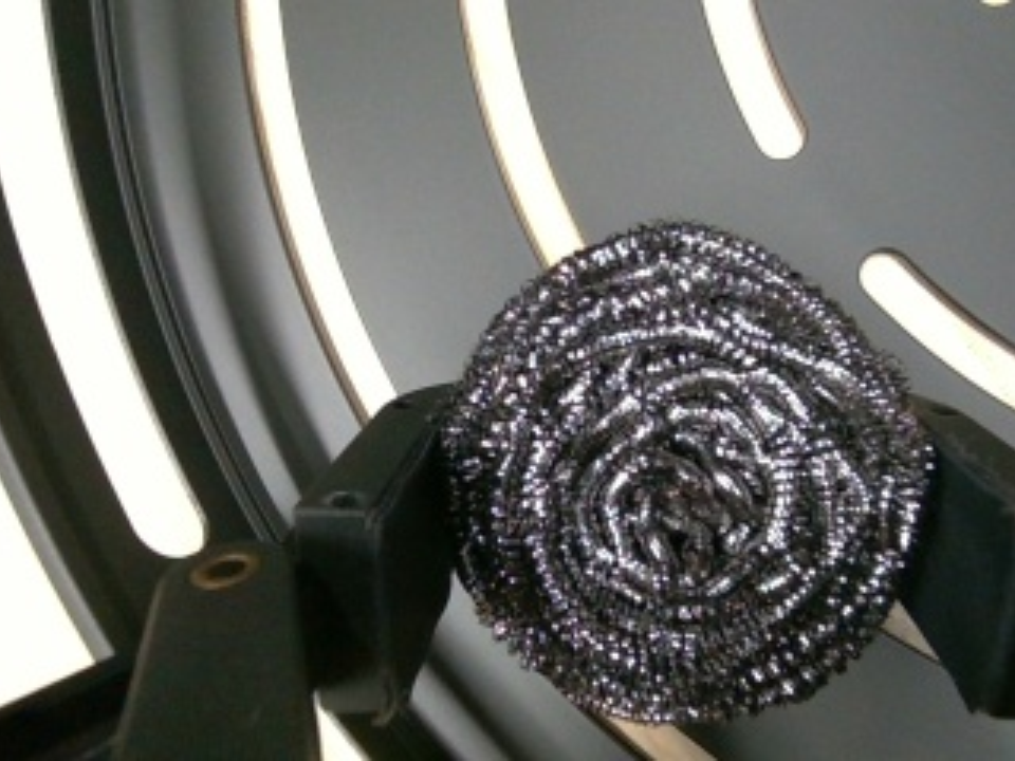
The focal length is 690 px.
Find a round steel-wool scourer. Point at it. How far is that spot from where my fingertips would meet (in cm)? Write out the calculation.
Where the fingertips would meet: at (649, 420), depth ~ 11.2 cm
Round steel-wool scourer: at (686, 445), depth ~ 6.4 cm
Forward = object depth - fingertip depth = 6.4 - 11.2 = -4.8 cm
Right of the fingertips ~ 0.0 cm
Down from the fingertips ~ -0.1 cm
Straight-line distance = sqrt(forward**2 + right**2 + down**2) = sqrt((-4.8)**2 + 0.0**2 + (-0.1)**2) = 4.8 cm
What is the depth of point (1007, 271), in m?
0.109
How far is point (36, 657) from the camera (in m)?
0.129
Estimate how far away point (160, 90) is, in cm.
12.3
